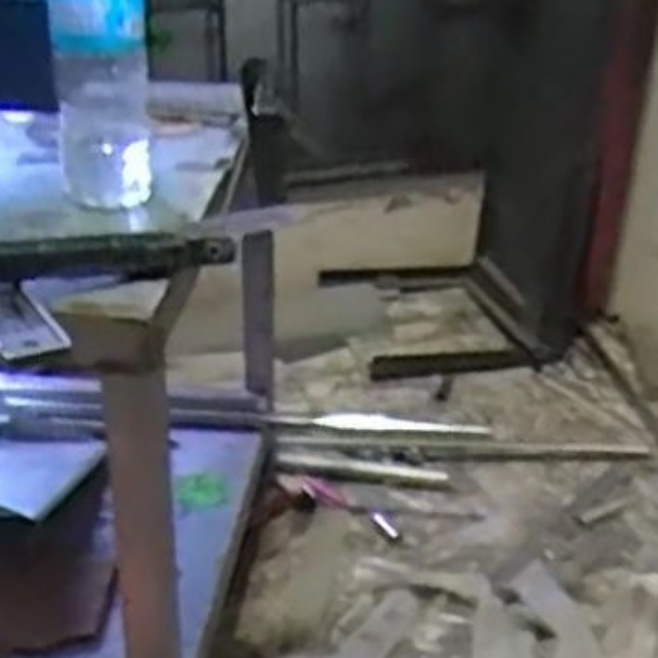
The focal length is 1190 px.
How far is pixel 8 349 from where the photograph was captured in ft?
2.483

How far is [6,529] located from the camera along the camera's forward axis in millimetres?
1179

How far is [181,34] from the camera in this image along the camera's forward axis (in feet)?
6.490

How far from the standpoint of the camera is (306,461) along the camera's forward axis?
1593 mm

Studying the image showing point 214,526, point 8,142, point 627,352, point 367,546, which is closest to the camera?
point 8,142

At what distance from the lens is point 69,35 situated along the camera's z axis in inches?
36.78

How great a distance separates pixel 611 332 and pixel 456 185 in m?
0.373

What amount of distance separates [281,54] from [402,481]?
778 mm

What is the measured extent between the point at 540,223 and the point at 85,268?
44.35 inches

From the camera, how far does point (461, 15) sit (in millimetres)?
2058

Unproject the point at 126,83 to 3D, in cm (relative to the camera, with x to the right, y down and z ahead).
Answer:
(-17.1, -20.5, 100.4)

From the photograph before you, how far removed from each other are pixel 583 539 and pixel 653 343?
0.497 metres

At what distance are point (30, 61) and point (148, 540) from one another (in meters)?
0.560

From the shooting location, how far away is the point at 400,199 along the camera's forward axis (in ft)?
6.666

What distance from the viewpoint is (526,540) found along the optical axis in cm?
147.7

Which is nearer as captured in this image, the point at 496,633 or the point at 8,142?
the point at 8,142

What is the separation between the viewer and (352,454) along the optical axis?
1.626 metres

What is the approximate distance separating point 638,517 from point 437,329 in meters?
0.528

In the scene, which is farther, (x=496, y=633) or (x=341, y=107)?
(x=341, y=107)

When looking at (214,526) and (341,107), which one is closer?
(214,526)

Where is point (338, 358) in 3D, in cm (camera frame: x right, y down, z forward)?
(1.5, 4.8, 191.7)

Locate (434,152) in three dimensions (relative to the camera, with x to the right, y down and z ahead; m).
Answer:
(0.186, -0.313, 2.147)

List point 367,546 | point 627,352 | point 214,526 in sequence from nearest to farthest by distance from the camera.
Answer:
point 214,526 → point 367,546 → point 627,352
